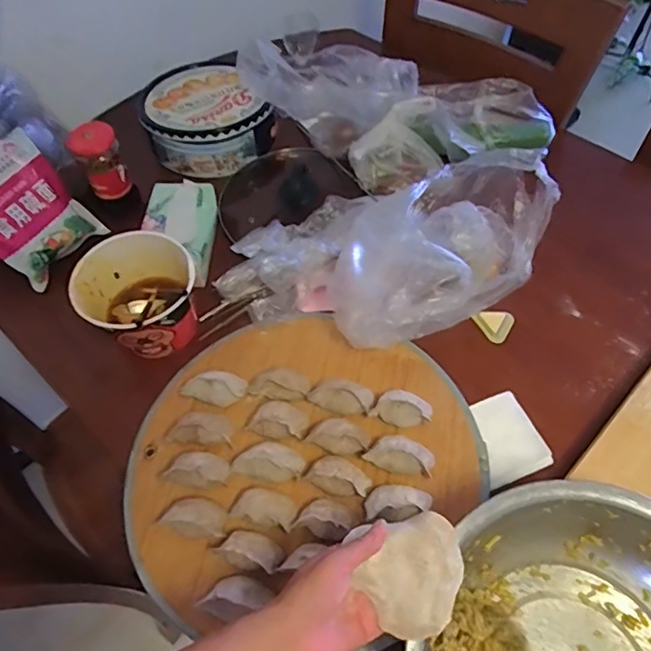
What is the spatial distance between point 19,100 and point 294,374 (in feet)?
1.711

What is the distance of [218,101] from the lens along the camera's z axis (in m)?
0.871

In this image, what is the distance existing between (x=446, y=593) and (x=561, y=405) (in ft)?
1.082

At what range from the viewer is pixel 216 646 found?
1.192 ft

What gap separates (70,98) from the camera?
0.957 m

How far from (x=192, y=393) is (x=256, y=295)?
0.161 meters

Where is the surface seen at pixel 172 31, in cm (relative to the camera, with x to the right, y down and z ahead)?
(-30.2, -58.2, 104.5)

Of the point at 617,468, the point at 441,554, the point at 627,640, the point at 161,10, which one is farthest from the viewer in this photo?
the point at 161,10

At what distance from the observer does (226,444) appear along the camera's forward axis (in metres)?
0.628

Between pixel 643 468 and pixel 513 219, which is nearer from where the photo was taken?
pixel 643 468

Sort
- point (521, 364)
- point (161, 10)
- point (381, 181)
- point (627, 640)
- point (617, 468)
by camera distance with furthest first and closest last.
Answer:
point (161, 10)
point (381, 181)
point (521, 364)
point (617, 468)
point (627, 640)

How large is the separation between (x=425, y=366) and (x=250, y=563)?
31.0 cm

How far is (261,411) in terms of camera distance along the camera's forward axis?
0.610 m

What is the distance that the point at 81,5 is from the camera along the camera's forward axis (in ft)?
2.779

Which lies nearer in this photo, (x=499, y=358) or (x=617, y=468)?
(x=617, y=468)

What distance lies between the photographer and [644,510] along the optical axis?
0.458 meters

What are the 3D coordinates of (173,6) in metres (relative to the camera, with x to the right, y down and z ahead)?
(-0.290, -0.609, 1.008)

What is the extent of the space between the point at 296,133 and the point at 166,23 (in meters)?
0.325

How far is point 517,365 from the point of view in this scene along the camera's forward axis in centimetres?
68.4

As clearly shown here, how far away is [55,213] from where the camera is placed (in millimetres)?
734

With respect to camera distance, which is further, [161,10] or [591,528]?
[161,10]

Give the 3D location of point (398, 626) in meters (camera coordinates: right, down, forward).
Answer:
(0.057, 0.235, 0.412)

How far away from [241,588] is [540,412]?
0.398 meters
